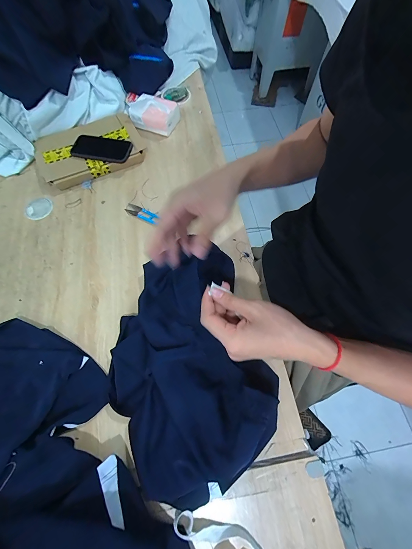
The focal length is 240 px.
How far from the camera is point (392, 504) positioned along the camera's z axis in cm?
103.4

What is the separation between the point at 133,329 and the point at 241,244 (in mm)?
300

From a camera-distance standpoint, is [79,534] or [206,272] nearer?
[79,534]

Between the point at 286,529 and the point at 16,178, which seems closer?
the point at 286,529

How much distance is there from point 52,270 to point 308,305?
1.782 ft

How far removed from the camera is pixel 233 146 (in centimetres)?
189.8

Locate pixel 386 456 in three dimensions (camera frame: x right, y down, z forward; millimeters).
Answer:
(830, 839, 1089)

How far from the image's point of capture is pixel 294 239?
1.398 ft

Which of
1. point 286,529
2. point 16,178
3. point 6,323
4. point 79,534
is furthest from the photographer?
point 16,178

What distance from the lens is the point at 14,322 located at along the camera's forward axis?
0.475 metres

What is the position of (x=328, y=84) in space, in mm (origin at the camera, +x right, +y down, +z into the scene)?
(159, -246, 306)

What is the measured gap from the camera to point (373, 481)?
41.77 inches

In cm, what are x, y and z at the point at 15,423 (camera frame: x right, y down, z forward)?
(-30.2, 23.6, 37.5)

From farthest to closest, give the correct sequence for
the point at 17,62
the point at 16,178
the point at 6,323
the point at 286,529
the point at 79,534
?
1. the point at 16,178
2. the point at 17,62
3. the point at 6,323
4. the point at 286,529
5. the point at 79,534

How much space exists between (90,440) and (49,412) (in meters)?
0.086

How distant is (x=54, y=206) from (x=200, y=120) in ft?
1.626

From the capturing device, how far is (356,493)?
1.042m

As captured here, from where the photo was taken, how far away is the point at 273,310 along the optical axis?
0.291 metres

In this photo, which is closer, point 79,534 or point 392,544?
point 79,534

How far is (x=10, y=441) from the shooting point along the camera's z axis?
35.8 centimetres

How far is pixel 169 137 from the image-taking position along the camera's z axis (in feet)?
2.307

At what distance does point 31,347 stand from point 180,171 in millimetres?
532

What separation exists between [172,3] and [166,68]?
0.860 feet
